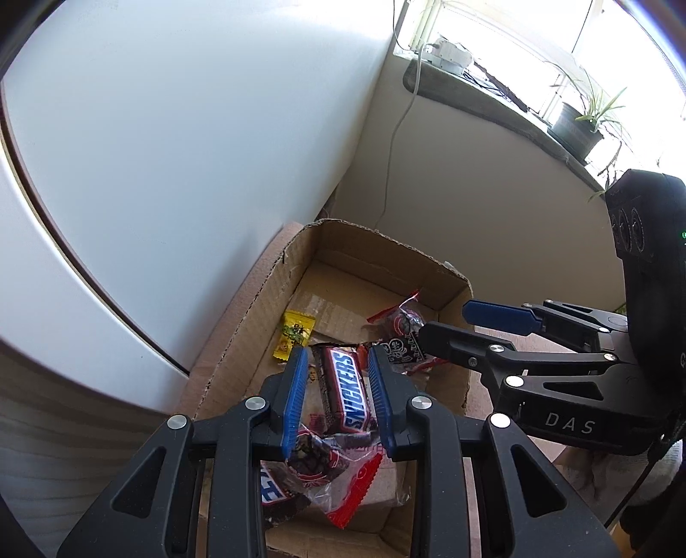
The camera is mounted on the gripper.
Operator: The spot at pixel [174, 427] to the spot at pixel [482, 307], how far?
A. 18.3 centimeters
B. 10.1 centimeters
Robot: A
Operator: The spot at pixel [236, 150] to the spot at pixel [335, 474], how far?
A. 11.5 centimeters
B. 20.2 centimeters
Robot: B
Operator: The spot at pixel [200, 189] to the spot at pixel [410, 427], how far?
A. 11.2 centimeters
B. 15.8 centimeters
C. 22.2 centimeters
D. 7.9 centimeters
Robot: B
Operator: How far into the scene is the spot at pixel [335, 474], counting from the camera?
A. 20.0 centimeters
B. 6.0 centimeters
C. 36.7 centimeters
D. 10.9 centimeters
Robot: D
